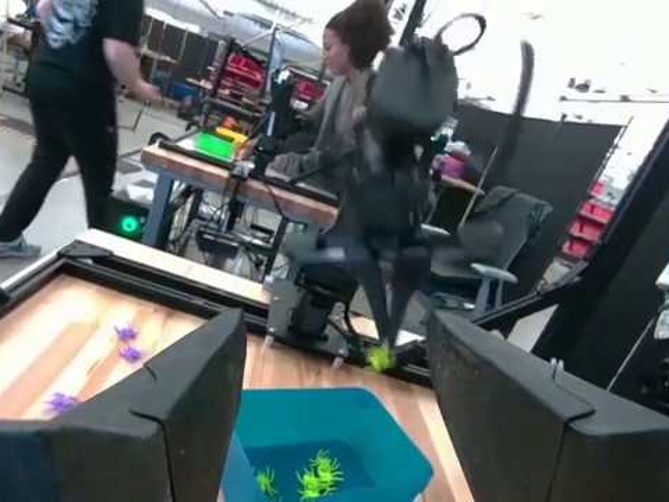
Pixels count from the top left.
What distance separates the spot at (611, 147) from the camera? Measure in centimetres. About 316.4 centimetres.
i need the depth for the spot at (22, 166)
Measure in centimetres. Roughly 343.6 centimetres.
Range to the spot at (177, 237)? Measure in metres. Looks like 2.586 metres.
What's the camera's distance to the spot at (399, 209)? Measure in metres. Estimated at 0.346 metres.
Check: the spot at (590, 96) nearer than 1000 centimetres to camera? yes
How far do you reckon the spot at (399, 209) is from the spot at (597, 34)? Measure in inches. 191.3 inches or so.
